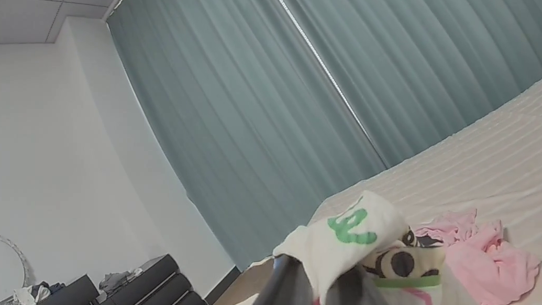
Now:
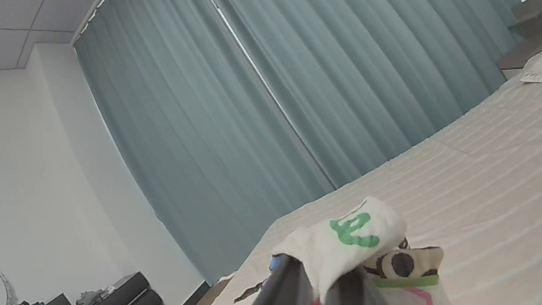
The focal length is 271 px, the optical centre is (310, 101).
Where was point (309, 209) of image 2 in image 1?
[366, 186]
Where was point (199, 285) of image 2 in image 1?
[229, 270]
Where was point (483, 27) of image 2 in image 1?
[538, 6]
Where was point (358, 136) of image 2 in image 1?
[413, 113]
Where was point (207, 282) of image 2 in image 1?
[237, 267]
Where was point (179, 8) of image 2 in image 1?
out of view
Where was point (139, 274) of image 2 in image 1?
[168, 256]
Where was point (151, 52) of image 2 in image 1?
[191, 26]
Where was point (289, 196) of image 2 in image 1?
[335, 176]
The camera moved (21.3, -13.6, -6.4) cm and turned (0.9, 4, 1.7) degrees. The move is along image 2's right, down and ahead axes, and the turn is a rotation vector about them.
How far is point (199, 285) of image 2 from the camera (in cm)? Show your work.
Match in image 1: (229, 270)
Lens distortion: too large to triangulate
Depth ≈ 213.6 cm
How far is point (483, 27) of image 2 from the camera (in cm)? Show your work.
Match in image 1: (538, 6)
Lens distortion: too large to triangulate
Depth ≈ 143.0 cm
